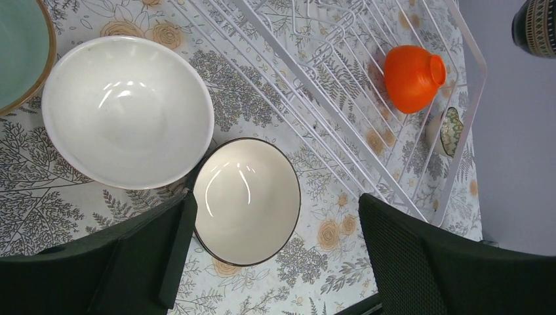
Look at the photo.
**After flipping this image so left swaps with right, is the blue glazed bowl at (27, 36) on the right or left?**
right

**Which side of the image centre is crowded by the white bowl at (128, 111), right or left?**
left

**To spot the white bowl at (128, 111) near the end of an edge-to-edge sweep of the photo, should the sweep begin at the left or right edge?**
right

